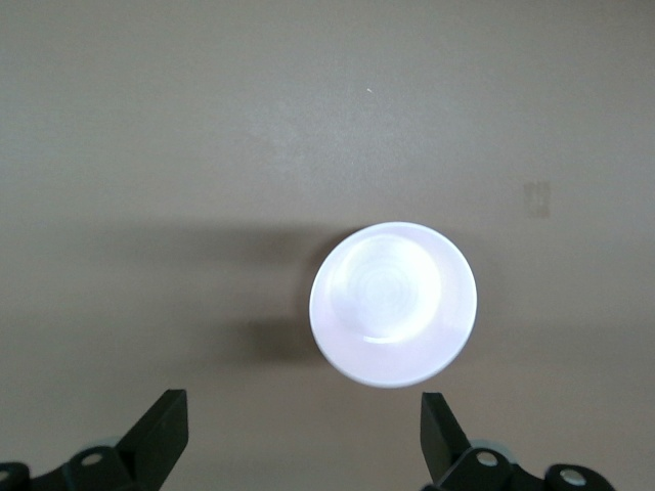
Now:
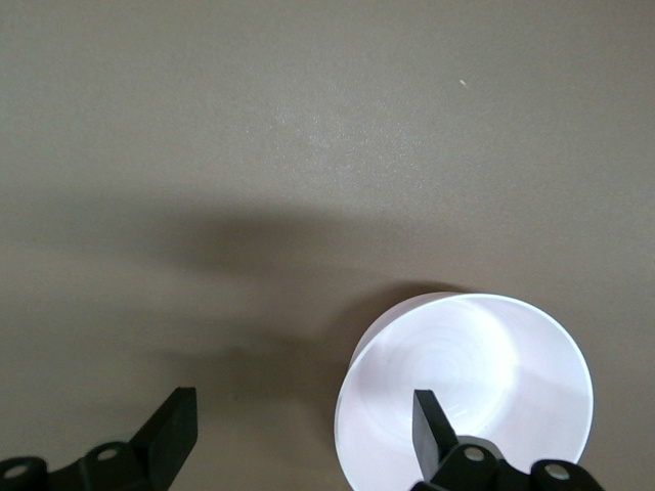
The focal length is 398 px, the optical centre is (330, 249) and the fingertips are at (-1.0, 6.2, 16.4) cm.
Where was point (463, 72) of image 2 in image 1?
[368, 82]
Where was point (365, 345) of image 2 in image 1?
[327, 279]
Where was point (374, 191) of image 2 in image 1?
[321, 171]
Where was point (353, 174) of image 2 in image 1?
[305, 161]
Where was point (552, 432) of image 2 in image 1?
[456, 321]
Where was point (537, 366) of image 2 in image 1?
[447, 277]
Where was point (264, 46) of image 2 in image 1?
[235, 86]
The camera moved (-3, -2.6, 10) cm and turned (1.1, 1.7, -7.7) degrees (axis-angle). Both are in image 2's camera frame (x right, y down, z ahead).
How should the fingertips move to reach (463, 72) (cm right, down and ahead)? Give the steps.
In image 1: (368, 82)
Lens distortion: small
With the camera's turn undone = (368, 82) rotated by (-1.1, -1.7, 7.7) degrees = (377, 97)
Disparity in x = 377 − 463 = -86 px
Pixels from centre = 377 − 330 = 47 px
Depth = (focal length × move right − pixels from centre × move ahead) ÷ disparity = (398 × (-3) − 47 × 10) ÷ (-86) = (-1194 − 470) ÷ (-86) = -1664 ÷ (-86) = 19.3 cm
Right of the camera = (x − centre x) × depth ÷ focal length = (463 − 330) × 19.3 ÷ 398 = 6.4 cm
Down from the camera = (y − centre y) × depth ÷ focal length = (72 − 249) × 19.3 ÷ 398 = -8.6 cm
Offset = (right, down, depth) − fingertips = (6.4, -8.6, 19.3) − (-1.0, 6.2, 16.4) = (7.4, -14.8, 2.9) cm
Between the fingers? no
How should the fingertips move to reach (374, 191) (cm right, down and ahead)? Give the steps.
In image 1: (321, 171)
Lens distortion: small
With the camera's turn undone = (321, 171) rotated by (-1.1, -1.7, 7.7) degrees = (319, 178)
Disparity in x = 319 − 374 = -55 px
Pixels from centre = 319 − 330 = -11 px
Depth = (focal length × move right − pixels from centre × move ahead) ÷ disparity = (398 × (-3) − (-11) × 10) ÷ (-55) = (-1194 − (-110)) ÷ (-55) = -1084 ÷ (-55) = 19.7 cm
Right of the camera = (x − centre x) × depth ÷ focal length = (374 − 330) × 19.7 ÷ 398 = 2.2 cm
Down from the camera = (y − centre y) × depth ÷ focal length = (191 − 249) × 19.7 ÷ 398 = -2.9 cm
Offset = (right, down, depth) − fingertips = (2.2, -2.9, 19.7) − (-1.0, 6.2, 16.4) = (3.2, -9.1, 3.3) cm
Between the fingers? no
